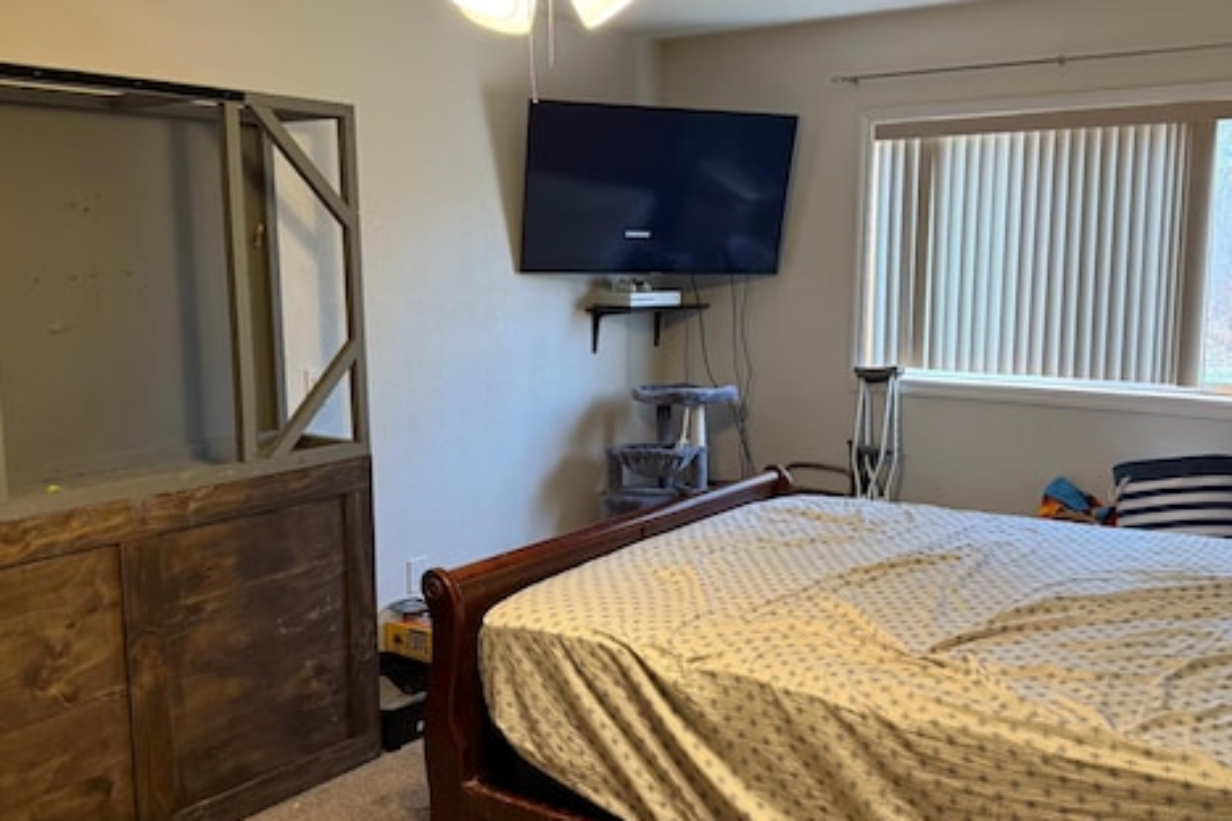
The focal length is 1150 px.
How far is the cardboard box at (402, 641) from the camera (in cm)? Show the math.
Edges: (379, 638), (432, 638)
True span ≈ 16.8 cm
Span in pixels = 432 − 379 = 53 px
Distance from the camera = focal length × true span / span in pixels = 1150 × 16.8 / 53 = 364.5 cm
